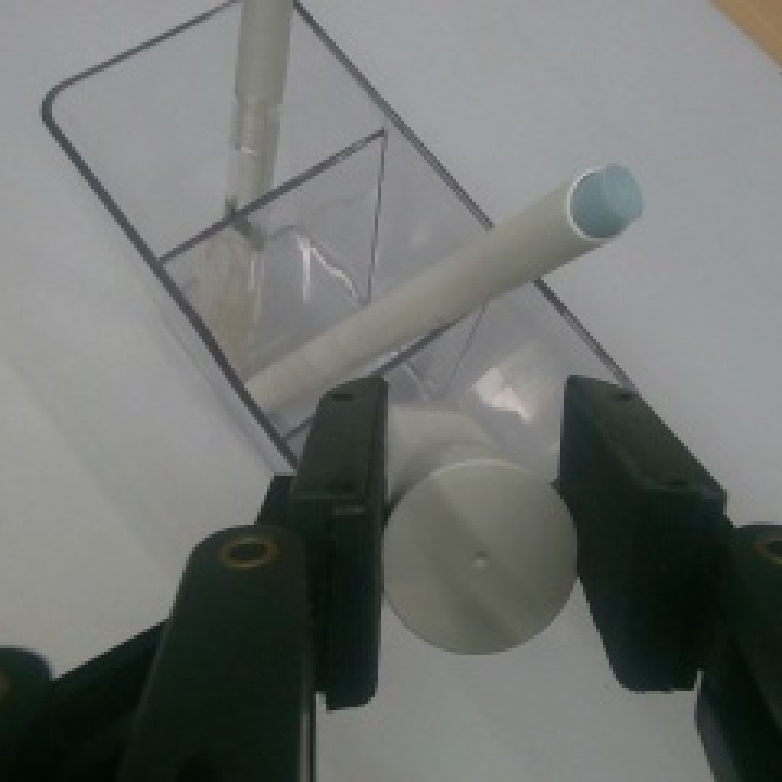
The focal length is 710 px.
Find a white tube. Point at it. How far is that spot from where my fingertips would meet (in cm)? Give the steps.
Where the fingertips would meet: pixel (456, 431), depth: about 11.2 cm
White tube: pixel (584, 213), depth: about 12.0 cm
Ahead = object depth - fingertip depth = 12.0 - 11.2 = 0.8 cm
Right of the fingertips: about 2.2 cm
Down from the fingertips: about -3.6 cm
Total distance = sqrt(ahead^2 + right^2 + down^2) = sqrt(0.8^2 + 2.2^2 + (-3.6)^2) = 4.3 cm
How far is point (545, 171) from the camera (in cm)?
27.6
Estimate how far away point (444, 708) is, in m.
0.21
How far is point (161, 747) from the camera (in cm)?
4.7
